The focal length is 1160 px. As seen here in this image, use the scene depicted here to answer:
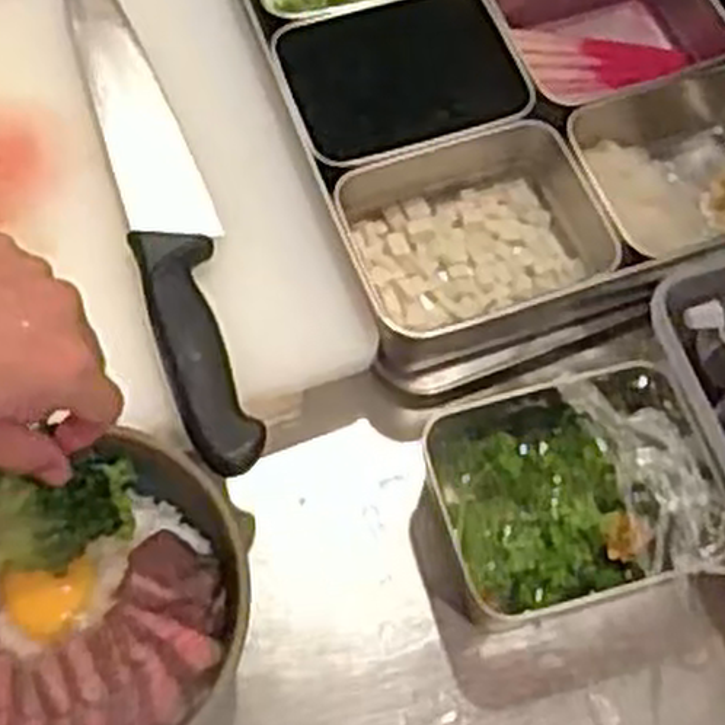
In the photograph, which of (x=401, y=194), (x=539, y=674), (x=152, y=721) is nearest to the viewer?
(x=152, y=721)

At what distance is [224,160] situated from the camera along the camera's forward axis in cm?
64.8

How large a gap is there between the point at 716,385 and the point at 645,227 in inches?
4.54

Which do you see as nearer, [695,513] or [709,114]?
[695,513]

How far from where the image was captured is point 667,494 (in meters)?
0.580

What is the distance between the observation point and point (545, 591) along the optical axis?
573mm

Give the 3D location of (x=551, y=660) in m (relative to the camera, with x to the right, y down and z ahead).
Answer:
(0.093, 0.146, 0.594)

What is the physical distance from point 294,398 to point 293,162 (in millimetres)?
132

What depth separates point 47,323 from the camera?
1.505ft

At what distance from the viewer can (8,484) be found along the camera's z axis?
53.4 cm

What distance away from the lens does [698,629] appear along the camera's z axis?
600mm

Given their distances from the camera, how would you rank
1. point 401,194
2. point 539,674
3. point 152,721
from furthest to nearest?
point 401,194, point 539,674, point 152,721

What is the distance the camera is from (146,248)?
0.599 metres

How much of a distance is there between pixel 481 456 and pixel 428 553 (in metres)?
0.058

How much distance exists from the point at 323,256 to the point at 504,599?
0.199 meters

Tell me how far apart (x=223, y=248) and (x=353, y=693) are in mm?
235

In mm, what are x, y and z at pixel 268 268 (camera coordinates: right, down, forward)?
(-50, -51, 620)

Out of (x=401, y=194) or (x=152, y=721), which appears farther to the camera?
(x=401, y=194)

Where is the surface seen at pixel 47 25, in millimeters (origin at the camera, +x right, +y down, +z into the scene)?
(-189, -202, 676)

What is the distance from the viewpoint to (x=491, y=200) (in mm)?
676

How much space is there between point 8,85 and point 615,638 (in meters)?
0.447

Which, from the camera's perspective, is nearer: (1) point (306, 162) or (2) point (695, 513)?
(2) point (695, 513)

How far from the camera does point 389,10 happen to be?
2.261 ft
